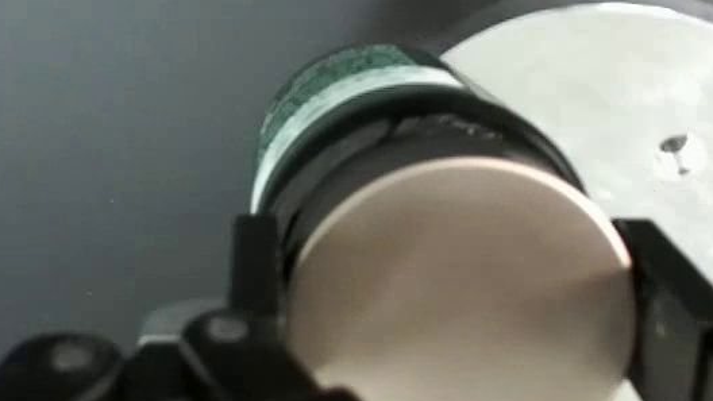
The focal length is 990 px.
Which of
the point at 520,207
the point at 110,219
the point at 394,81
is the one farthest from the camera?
the point at 110,219

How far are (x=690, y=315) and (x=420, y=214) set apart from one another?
42mm

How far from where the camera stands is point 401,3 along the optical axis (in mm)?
317

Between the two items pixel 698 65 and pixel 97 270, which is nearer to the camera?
pixel 698 65

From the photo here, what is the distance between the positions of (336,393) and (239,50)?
23.9 centimetres

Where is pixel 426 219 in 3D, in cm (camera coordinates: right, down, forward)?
(1.1, 0.3, 15.8)

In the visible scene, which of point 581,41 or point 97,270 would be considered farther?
point 97,270

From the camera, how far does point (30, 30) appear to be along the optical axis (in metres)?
0.33

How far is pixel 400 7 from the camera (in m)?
0.32

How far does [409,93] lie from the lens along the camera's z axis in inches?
7.54

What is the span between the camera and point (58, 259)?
1.258ft

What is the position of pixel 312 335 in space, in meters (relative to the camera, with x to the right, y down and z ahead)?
(-0.007, 0.022, 0.161)

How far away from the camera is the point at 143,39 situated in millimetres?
328

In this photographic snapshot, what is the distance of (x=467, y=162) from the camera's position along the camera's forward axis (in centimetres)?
15.7

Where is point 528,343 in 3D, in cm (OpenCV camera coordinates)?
(2.7, 2.3, 16.5)

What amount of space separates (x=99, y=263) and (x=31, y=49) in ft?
0.31

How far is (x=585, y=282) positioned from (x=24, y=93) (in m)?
0.24

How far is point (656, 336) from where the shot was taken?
15.0cm

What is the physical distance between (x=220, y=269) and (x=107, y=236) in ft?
0.15

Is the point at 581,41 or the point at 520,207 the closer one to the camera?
the point at 520,207

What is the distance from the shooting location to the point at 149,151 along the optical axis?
0.35m

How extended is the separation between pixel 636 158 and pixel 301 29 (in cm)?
11.4

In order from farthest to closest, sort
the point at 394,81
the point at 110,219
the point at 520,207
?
1. the point at 110,219
2. the point at 394,81
3. the point at 520,207
